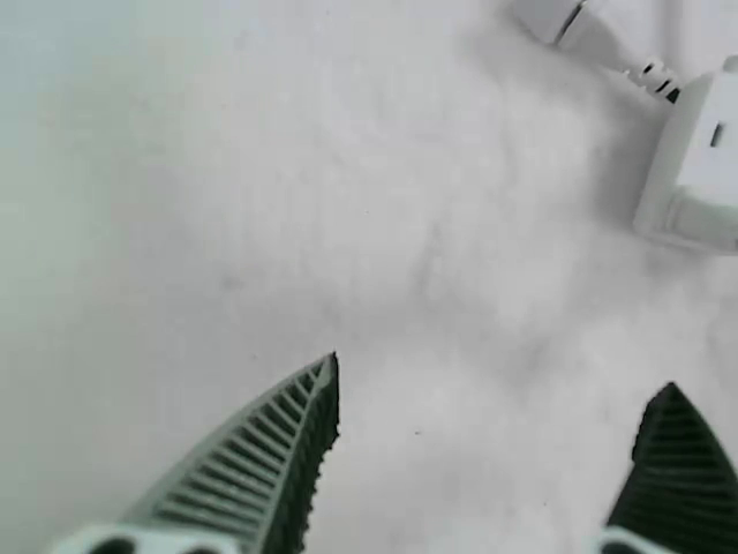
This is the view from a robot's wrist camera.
### Looking at this photo, what's the depth of pixel (177, 159)?
[A] 4.7 cm
[B] 7.5 cm
[C] 11.9 cm
[D] 19.0 cm
D

### What's the distance from my viewpoint to pixel (408, 496)?
[A] 11.8 cm
[B] 16.7 cm
[C] 8.3 cm
[D] 5.9 cm
B

### How far off is pixel (590, 434) from whoever took this picture?
[A] 27.9 cm
[B] 9.5 cm
[C] 16.3 cm
C

### How far is pixel (75, 392) from where the picture was taken?
[A] 5.3 cm
[B] 12.1 cm
[C] 18.4 cm
[D] 8.0 cm
C

### Looking at this photo, what's the depth of pixel (117, 255)?
[A] 37.2 cm
[B] 18.8 cm
B

